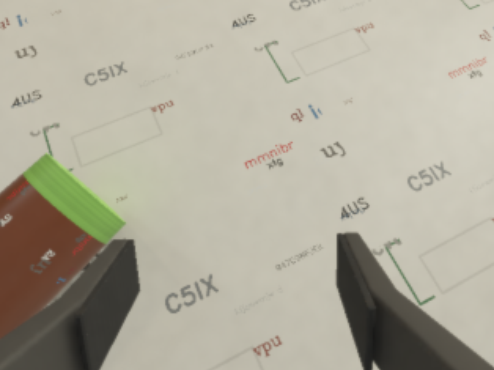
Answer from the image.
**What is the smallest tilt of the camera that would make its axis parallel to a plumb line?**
19°

